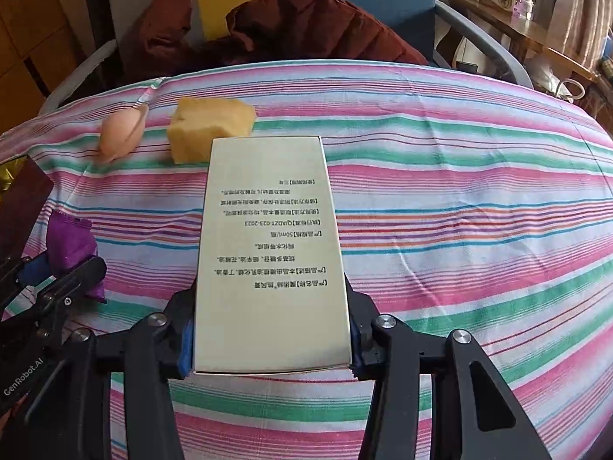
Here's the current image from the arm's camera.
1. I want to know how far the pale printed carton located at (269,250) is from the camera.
roughly 9.0 cm
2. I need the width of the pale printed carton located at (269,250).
roughly 5.0 cm
